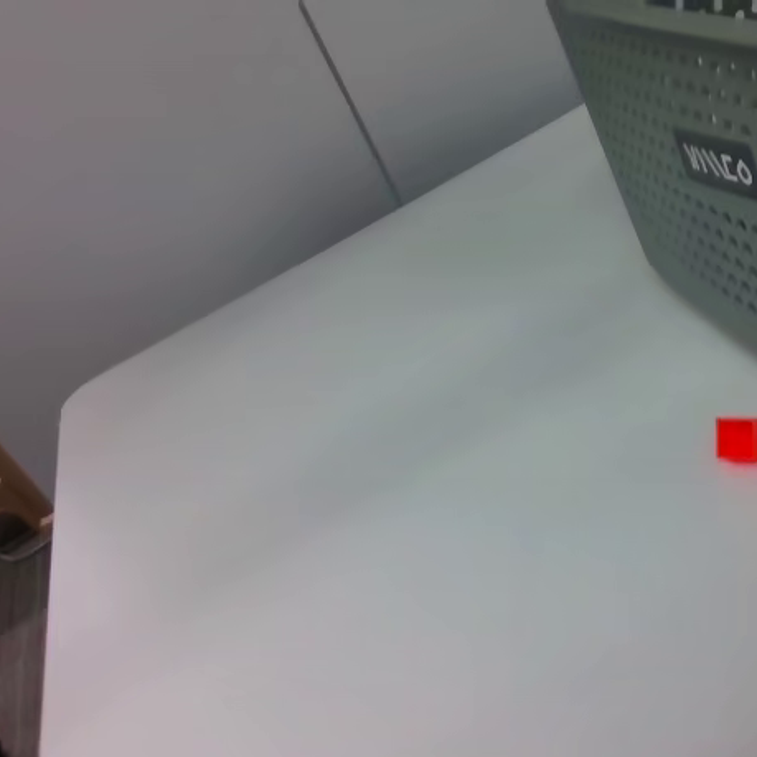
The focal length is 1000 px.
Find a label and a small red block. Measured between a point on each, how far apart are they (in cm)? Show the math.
Label: pixel (719, 164), depth ~ 35.6 cm
Small red block: pixel (738, 436), depth ~ 38.7 cm
Offset in the image plane ~ 9.9 cm
Depth offset = 38.7 - 35.6 = 3.1 cm
Distance = sqrt(offset in the image plane**2 + depth offset**2) = sqrt(9.9**2 + 3.1**2) = 10.4 cm
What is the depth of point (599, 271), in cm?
55.7
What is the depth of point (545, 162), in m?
0.719
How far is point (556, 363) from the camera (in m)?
0.500
